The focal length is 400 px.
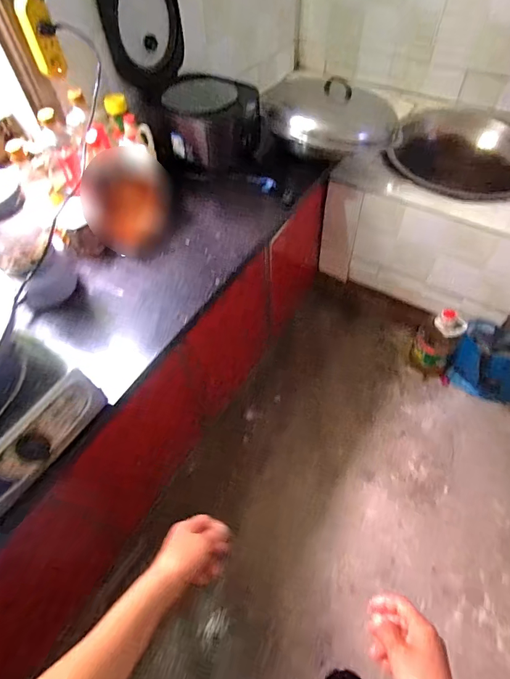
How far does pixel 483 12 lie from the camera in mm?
1249

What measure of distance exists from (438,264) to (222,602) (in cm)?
125.9

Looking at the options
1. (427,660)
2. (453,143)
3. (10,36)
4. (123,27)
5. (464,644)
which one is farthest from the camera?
(453,143)

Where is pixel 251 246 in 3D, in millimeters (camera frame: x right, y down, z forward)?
(-8, -236, 1006)

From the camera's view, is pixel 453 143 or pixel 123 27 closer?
pixel 123 27

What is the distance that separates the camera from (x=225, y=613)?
113.8 cm

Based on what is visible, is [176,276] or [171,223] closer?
[176,276]

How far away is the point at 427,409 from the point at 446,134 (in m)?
1.013

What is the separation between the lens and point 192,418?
125.1cm

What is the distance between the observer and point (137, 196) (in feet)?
3.165

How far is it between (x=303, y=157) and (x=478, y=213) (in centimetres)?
57.1

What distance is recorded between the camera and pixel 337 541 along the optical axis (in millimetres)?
1227

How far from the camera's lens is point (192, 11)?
3.847ft

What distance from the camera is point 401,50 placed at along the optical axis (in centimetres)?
143.4

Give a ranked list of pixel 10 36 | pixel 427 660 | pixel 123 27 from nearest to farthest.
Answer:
1. pixel 427 660
2. pixel 10 36
3. pixel 123 27

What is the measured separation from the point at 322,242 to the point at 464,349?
0.657 m

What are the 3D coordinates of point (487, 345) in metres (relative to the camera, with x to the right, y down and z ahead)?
(0.805, 0.022, 1.353)

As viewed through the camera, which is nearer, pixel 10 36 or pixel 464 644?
pixel 10 36

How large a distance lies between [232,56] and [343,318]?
1027 millimetres

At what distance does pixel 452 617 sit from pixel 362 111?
4.742 feet

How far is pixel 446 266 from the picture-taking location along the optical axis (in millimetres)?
1318

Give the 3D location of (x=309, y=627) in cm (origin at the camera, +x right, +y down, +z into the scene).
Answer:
(15.0, 78.9, 108.3)

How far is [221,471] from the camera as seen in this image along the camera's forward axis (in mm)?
1361
